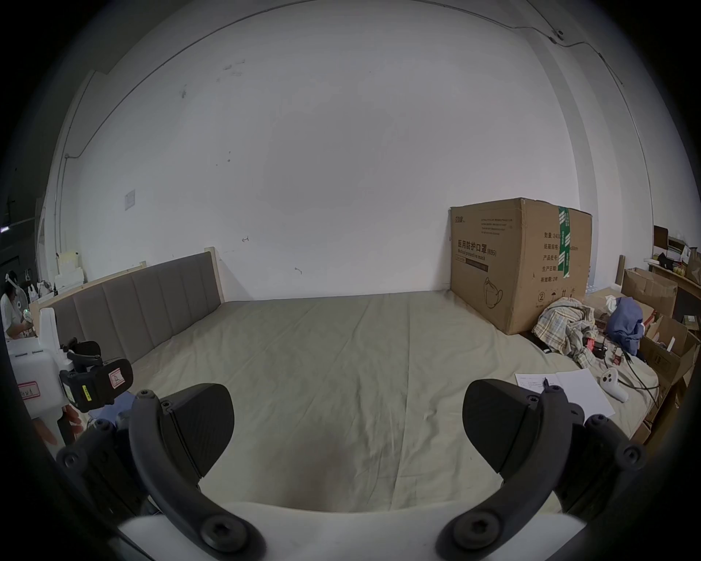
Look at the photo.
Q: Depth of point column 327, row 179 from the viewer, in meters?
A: Estimated at 1.062m.
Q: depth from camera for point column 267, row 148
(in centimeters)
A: 101.8cm or so.
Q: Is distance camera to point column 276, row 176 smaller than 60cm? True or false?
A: false
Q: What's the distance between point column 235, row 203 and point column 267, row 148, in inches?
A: Roughly 15.5in.
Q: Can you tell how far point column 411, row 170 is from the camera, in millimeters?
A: Roughly 1020mm.
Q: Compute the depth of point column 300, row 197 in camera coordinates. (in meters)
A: 1.095m or so.
